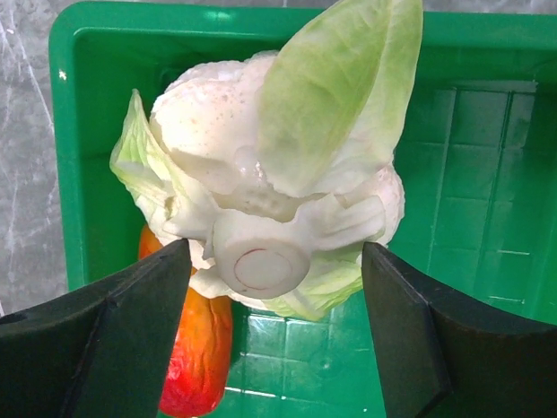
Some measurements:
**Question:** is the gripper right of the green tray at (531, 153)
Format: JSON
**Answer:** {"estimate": false}

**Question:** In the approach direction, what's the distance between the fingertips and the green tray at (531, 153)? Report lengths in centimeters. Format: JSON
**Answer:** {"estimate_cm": 6.2}

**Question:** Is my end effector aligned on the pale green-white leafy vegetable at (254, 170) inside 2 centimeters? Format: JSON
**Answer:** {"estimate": false}

